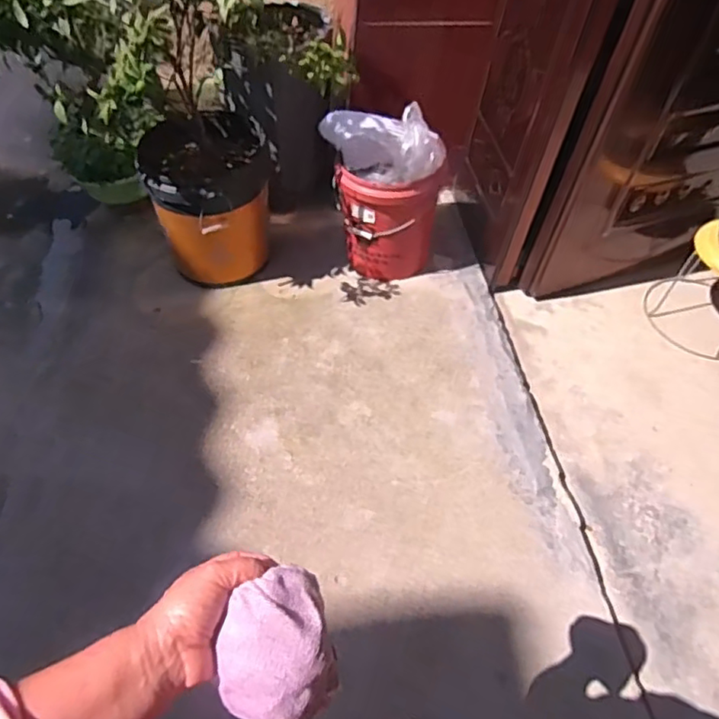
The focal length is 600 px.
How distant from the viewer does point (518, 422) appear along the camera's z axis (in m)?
1.62

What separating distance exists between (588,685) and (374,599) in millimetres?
451

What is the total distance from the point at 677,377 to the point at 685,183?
1.877 feet

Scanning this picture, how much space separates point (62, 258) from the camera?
76.55 inches

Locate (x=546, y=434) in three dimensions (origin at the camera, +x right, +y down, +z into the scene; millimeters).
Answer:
(489, 198, 1627)

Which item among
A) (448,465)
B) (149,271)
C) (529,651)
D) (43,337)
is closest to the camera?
(529,651)

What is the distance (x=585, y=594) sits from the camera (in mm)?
1348

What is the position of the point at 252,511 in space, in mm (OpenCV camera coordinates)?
(-260, 368, 1441)

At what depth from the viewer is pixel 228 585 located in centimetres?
43.1

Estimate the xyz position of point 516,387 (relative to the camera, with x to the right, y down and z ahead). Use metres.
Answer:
(0.429, 0.079, 1.694)

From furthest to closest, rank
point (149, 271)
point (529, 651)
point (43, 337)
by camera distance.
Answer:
point (149, 271), point (43, 337), point (529, 651)

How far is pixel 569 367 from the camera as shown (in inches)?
71.11

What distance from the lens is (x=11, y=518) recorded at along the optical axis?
1443 millimetres

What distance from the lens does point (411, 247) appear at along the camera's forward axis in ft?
6.05

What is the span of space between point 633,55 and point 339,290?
962 mm

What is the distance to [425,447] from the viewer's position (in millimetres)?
1568

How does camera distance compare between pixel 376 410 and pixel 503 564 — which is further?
pixel 376 410

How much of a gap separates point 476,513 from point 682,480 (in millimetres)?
579

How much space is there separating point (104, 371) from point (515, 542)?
116.4cm

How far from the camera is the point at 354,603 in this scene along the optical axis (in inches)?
52.31

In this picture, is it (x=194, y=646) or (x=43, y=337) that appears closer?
(x=194, y=646)

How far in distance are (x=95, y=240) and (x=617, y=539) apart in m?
1.80

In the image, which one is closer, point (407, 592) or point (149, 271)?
point (407, 592)
